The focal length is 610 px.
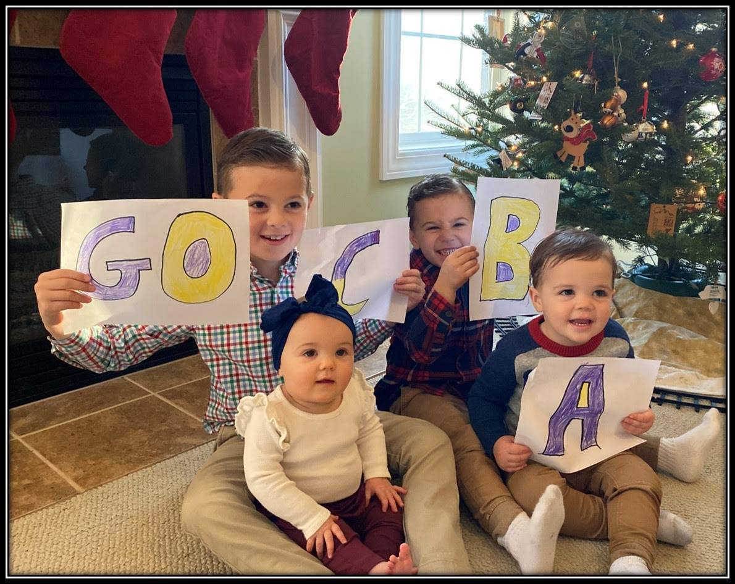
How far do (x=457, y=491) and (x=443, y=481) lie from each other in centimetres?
4

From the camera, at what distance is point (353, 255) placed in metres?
1.15

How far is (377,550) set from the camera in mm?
902

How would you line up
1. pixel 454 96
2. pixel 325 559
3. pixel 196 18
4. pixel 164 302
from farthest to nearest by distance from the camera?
pixel 454 96, pixel 196 18, pixel 164 302, pixel 325 559

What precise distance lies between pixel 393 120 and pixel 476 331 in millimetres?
1518

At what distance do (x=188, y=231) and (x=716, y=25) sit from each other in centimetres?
153

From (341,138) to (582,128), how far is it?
0.98 m

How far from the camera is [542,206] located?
118 centimetres

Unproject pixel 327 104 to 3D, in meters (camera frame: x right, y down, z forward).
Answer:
(-0.12, -0.56, 1.81)

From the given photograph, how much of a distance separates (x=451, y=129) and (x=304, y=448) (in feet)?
4.78

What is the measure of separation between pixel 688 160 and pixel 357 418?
1.35m

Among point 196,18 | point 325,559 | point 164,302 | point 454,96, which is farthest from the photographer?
point 454,96

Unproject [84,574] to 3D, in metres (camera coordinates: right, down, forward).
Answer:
(-0.45, 0.45, 0.97)

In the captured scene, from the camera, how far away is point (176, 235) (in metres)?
1.02

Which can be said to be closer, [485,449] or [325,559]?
[325,559]

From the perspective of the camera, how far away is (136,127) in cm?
139

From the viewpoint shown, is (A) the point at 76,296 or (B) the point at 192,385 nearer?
(A) the point at 76,296

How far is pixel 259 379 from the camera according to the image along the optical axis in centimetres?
113

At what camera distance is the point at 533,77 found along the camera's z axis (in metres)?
1.87

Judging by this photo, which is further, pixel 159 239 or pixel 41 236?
pixel 41 236

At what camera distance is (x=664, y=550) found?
1003 mm

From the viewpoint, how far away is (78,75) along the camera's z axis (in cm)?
152

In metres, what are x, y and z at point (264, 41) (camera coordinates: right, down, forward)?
(-0.30, -0.73, 1.78)
